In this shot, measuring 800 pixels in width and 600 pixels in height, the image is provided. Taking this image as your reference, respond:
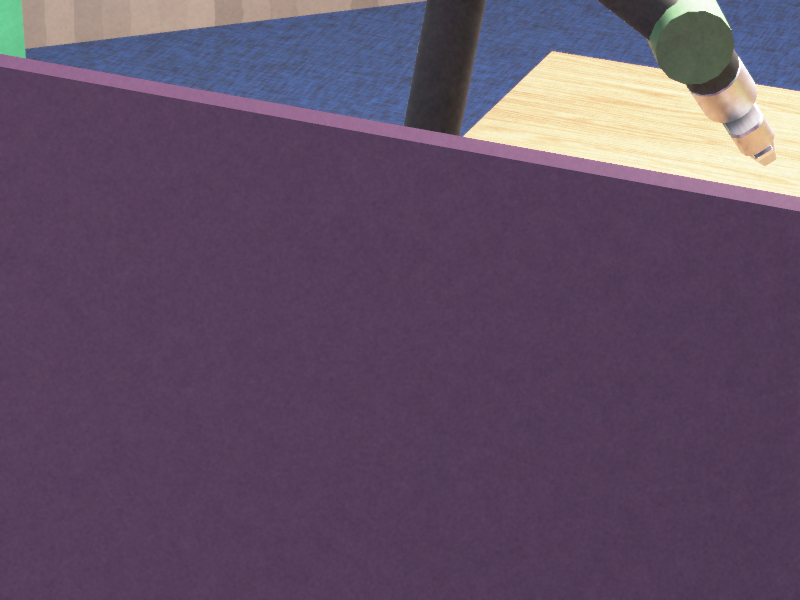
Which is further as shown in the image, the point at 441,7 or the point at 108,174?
the point at 441,7

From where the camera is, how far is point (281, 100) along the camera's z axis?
5.14 metres

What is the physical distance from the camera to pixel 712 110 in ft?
8.66

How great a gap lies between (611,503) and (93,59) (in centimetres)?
376.4

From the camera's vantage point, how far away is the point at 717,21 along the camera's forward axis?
2.53 m

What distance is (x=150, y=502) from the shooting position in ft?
6.21

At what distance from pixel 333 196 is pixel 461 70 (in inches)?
37.91

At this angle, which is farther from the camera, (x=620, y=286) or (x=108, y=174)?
(x=108, y=174)

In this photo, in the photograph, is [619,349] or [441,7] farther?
[441,7]

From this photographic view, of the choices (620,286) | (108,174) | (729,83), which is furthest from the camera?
(729,83)

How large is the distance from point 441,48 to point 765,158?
0.38 m

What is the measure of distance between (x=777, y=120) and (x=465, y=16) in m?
0.65

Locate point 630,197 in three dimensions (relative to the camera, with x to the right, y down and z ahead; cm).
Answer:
(14.6, -6.5, 160.8)

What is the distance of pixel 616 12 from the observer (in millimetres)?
2568

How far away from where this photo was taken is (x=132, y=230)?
1.79 m

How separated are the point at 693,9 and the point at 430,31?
0.28 m

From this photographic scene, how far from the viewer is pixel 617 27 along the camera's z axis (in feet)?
18.00

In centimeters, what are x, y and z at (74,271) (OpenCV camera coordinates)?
(-23.4, -2.1, 182.7)

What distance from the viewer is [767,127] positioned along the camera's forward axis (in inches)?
104.39

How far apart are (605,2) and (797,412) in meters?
1.01

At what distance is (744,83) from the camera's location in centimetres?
262.6

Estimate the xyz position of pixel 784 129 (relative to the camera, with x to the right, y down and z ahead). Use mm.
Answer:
(469, -208, 3095)

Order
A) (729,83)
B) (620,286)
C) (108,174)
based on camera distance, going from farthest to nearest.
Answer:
(729,83) > (108,174) > (620,286)
